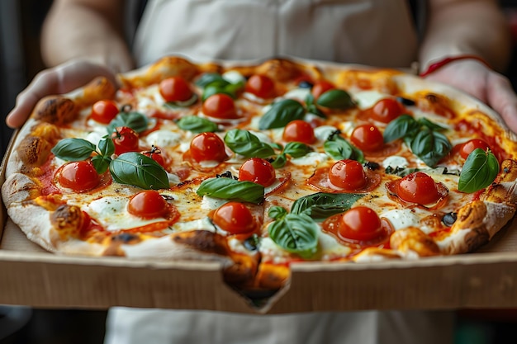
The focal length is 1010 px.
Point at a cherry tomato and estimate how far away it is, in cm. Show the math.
Position in the image: (360, 224)
Edge pixels: (338, 224), (381, 224)
Span in pixels = 381 - 338 = 43 px
Physical span ≈ 2.8 cm
Depth = focal length * physical span / span in pixels = 1010 * 2.8 / 43 = 65.8 cm
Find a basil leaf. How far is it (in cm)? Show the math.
Position in the image: (324, 204)
Edge pixels: (291, 209), (363, 195)
Span in pixels = sqrt((363 - 291)^2 + (209 - 195)^2) = 73 px
Physical span ≈ 5.0 cm
Depth = focal length * physical span / span in pixels = 1010 * 5.0 / 73 = 69.2 cm
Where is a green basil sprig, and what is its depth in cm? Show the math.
Position in the image: (117, 166)
Edge pixels: (57, 143), (168, 181)
Span in pixels = sqrt((168 - 57)^2 + (181 - 143)^2) = 117 px
Physical span ≈ 8.2 cm
Depth = focal length * physical span / span in pixels = 1010 * 8.2 / 117 = 70.8 cm
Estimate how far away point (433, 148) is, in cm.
76.5
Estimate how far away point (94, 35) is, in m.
0.965
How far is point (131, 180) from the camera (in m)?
0.702
